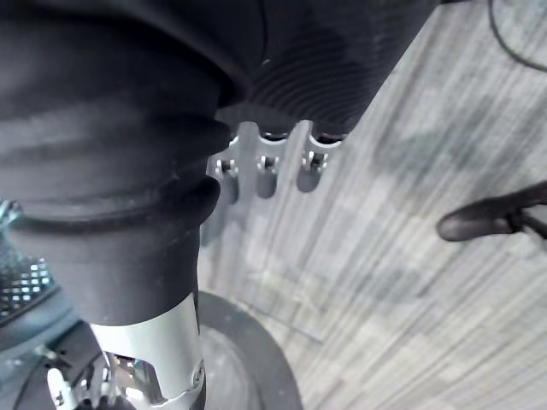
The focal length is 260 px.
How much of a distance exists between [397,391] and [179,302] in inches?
40.71

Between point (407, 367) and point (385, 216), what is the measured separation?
51.1cm

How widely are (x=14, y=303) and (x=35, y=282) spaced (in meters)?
0.043

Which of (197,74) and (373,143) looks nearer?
(197,74)

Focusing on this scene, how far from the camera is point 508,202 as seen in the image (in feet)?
1.577

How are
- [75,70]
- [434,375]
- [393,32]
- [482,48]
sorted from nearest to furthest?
[75,70] → [393,32] → [482,48] → [434,375]

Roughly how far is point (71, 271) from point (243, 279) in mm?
841

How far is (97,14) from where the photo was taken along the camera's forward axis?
0.039m

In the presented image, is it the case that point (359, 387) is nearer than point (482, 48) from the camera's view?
No

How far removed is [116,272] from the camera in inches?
2.52

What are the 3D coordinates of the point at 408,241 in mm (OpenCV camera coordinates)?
(321, 60, 584)

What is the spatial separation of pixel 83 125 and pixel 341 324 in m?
0.858

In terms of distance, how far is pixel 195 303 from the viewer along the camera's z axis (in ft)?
0.297

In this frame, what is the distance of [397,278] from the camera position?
63.6cm

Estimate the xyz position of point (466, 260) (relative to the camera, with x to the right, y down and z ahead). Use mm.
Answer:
(431, 100, 555)

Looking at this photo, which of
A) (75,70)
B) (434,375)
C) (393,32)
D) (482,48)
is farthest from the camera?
(434,375)

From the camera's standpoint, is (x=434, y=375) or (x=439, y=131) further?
(x=434, y=375)

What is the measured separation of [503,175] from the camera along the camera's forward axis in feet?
1.516

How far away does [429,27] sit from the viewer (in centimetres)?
40.3

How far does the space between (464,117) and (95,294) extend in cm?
57.3

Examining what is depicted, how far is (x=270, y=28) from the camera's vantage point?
0.056 metres

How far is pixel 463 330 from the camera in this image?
0.632 metres

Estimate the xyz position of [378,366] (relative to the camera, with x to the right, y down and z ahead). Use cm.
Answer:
(35.2, 48.0, 81.1)
